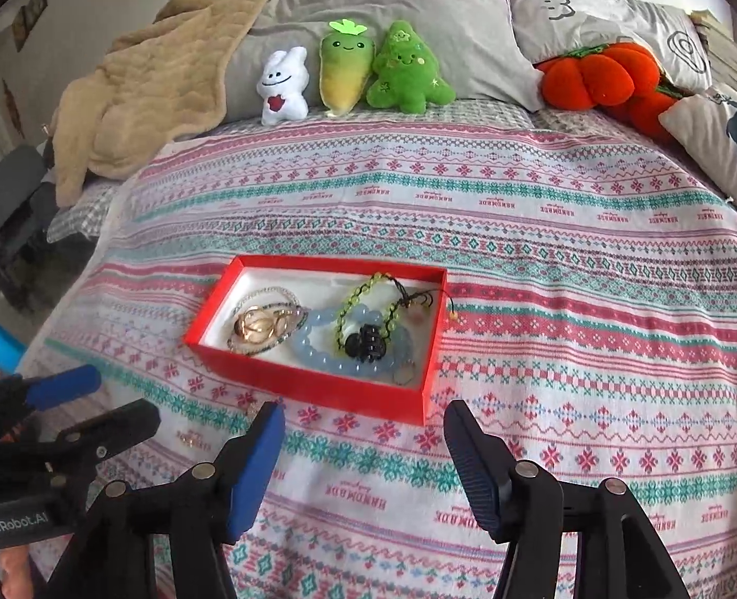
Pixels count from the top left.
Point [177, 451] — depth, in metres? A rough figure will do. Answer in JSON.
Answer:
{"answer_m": 0.21}
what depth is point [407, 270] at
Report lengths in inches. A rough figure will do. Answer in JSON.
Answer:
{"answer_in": 9}
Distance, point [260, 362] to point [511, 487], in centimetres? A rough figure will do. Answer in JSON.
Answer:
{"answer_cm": 16}
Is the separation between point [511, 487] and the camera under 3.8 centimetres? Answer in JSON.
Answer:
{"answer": false}
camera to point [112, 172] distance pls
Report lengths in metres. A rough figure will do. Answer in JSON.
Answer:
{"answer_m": 0.72}
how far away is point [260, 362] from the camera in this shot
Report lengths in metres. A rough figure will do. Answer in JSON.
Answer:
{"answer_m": 0.19}
